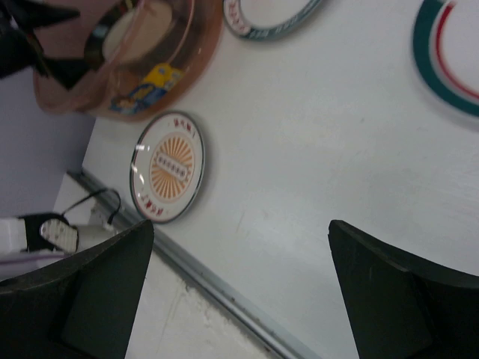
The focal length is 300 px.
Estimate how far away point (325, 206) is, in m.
0.345
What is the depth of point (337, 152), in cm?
34.4
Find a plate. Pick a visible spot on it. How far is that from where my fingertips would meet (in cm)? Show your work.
Where the fingertips would meet: pixel (239, 227), depth ≈ 14.9 cm
Plate: pixel (167, 168), depth ≈ 52.5 cm
Forward = object depth - fingertip depth = 52.5 - 14.9 = 37.6 cm
Right of the fingertips ≈ -13.3 cm
Down from the fingertips ≈ -4.6 cm
Straight-line distance = √(forward² + right² + down²) = √(37.6² + (-13.3)² + (-4.6)²) = 40.1 cm
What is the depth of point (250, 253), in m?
0.399
